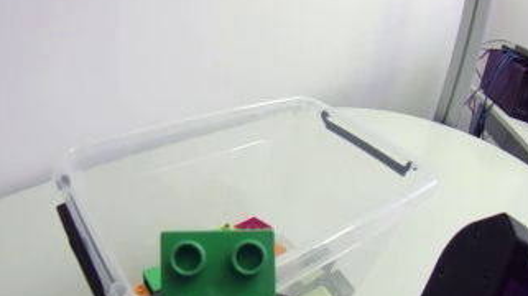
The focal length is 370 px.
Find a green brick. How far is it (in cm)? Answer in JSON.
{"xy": [221, 285], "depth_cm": 9.7}
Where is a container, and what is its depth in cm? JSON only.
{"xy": [347, 206], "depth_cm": 38.7}
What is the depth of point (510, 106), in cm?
100.1
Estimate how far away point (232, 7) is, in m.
0.590
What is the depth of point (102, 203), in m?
0.318
